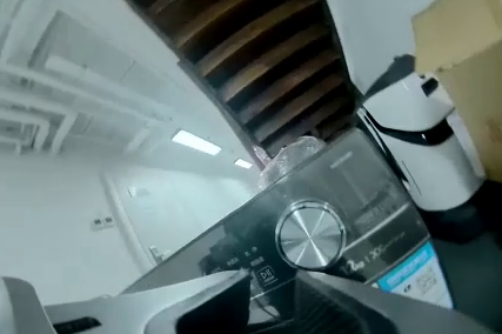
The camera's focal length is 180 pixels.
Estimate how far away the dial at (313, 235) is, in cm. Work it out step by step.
True size ≈ 6.4 cm
Edge pixels: (275, 235), (346, 235)
Size in pixels = 346 - 275 = 71 px
Distance from the camera = focal length × true size / size in pixels = 180 × 6.4 / 71 = 16.2 cm
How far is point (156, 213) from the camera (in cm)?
176.6
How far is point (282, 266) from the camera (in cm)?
16.9
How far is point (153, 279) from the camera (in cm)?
22.7
